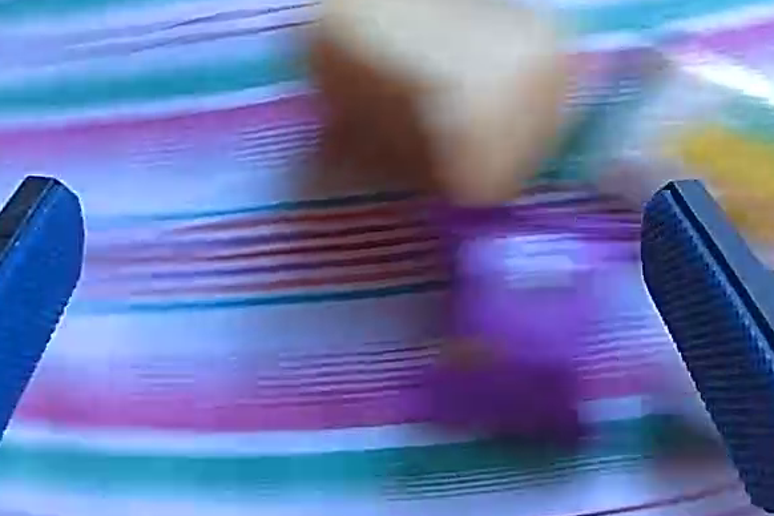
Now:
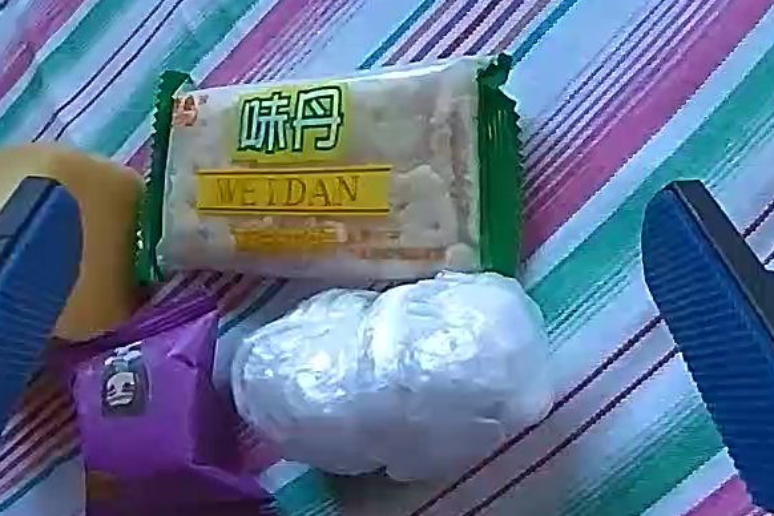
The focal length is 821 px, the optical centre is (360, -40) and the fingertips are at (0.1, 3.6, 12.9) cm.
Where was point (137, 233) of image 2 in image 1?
[556, 129]
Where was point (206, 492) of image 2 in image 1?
[553, 399]
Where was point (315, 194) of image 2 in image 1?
[773, 194]
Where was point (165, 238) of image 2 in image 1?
[598, 153]
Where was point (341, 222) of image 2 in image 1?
out of view
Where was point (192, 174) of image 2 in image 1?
[657, 120]
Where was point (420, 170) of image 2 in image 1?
out of view
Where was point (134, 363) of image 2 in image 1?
[572, 255]
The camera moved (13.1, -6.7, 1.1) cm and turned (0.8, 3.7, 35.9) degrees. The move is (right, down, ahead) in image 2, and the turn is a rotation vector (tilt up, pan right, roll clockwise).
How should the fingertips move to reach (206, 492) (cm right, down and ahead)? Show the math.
Match in image 1: (553, 399)
Lens distortion: too large to triangulate
Depth: about 16.6 cm
Right of the camera: about -3.7 cm
Down from the camera: about 12.9 cm
Offset = (right, down, depth) - fingertips = (-3.7, 12.9, 16.6) - (0.1, 3.6, 12.9) = (-3.8, 9.3, 3.7) cm
Between the fingers? no
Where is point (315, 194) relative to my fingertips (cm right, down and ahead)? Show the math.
Match in image 1: (773, 194)
Lens distortion: too large to triangulate
Depth: about 18.9 cm
Right of the camera: about -1.0 cm
Down from the camera: about 5.6 cm
Offset = (right, down, depth) - fingertips = (-1.0, 5.6, 18.9) - (0.1, 3.6, 12.9) = (-1.1, 2.0, 6.0) cm
Between the fingers? no
